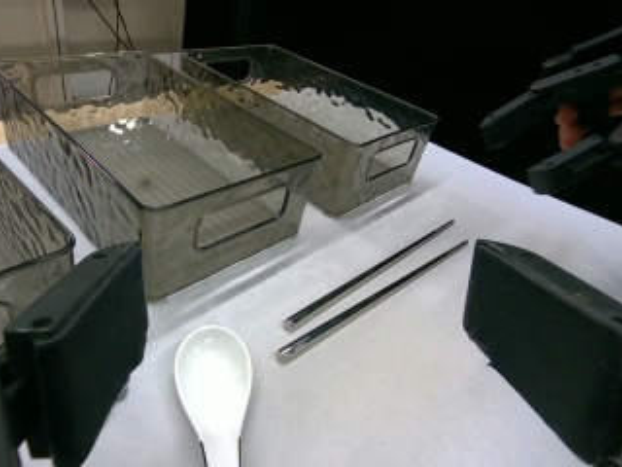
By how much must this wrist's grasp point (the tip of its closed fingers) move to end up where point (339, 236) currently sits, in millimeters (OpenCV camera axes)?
(25, -5, 265)

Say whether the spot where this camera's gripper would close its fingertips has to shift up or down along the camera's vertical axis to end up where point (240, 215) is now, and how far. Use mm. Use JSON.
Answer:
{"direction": "up", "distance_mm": 24}

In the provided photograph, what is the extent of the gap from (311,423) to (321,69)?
0.429 m

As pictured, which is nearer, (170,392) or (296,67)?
(170,392)

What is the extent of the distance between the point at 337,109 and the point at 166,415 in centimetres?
41.9

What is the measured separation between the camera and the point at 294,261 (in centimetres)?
33.7

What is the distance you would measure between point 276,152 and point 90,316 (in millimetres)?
300

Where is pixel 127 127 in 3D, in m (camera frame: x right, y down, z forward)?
(-0.204, -0.118, 0.451)

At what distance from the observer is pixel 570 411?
0.245 feet

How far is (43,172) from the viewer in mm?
323

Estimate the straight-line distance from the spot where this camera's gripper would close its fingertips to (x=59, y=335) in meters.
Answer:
0.067

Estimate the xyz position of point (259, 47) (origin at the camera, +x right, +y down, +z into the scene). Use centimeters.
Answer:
(-6.9, -24.7, 55.6)

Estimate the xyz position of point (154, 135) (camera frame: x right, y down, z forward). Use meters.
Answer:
(-0.171, -0.108, 0.448)

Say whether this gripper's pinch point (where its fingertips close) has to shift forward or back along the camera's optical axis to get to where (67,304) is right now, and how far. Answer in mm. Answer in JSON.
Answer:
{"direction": "back", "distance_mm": 49}

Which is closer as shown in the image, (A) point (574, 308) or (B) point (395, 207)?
(A) point (574, 308)

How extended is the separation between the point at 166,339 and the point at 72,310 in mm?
199

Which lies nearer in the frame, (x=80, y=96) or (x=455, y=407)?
(x=455, y=407)

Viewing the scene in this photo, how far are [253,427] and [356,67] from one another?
37.09 inches

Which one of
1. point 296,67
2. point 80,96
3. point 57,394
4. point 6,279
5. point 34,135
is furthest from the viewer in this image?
point 296,67

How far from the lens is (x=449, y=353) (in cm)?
29.7

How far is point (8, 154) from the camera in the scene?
1.197 ft

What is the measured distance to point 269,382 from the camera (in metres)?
0.244

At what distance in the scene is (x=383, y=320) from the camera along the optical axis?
0.307m

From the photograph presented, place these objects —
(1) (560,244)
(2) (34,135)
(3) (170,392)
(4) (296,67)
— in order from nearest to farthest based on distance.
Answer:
(3) (170,392) < (2) (34,135) < (1) (560,244) < (4) (296,67)

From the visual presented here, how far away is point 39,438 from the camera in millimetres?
62

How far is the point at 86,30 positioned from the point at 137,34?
7.20 inches

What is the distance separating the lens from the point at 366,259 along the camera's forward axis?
0.360 meters
